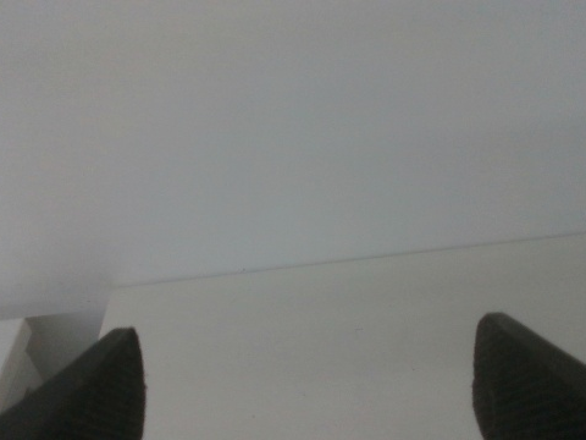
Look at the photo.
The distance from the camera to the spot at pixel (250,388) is 0.562 metres.
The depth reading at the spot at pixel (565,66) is 0.579 metres.
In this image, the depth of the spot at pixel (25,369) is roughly 0.649 metres.
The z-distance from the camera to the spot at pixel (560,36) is 0.562 metres.
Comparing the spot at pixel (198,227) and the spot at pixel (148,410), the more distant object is the spot at pixel (198,227).
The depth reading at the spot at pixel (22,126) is 0.590 metres.
